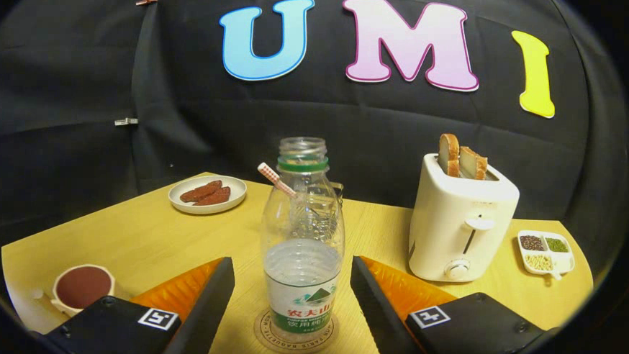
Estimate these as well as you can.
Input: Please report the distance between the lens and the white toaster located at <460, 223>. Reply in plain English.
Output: The white toaster located at <460, 223> appears at a camera distance of 22.7 centimeters.
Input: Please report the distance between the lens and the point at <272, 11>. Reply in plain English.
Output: The point at <272, 11> appears at a camera distance of 53.2 centimeters.
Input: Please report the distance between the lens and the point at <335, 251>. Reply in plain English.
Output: The point at <335, 251> appears at a camera distance of 14.1 centimeters.
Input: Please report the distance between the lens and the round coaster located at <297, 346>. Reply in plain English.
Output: The round coaster located at <297, 346> appears at a camera distance of 17.2 centimeters.
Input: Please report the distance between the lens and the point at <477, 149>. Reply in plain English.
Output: The point at <477, 149> appears at a camera distance of 49.0 centimeters.
